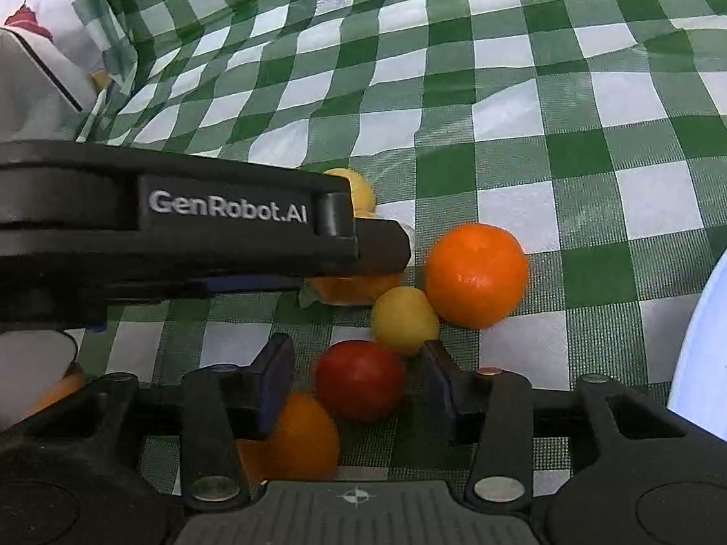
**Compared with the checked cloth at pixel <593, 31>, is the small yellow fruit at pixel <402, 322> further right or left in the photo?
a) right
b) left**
b) left

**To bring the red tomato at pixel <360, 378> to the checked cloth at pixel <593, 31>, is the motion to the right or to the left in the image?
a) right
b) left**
a) right

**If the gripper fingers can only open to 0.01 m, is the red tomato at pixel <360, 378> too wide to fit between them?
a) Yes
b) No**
a) Yes

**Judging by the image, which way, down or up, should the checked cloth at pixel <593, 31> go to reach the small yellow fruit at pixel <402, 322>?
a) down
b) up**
a) down

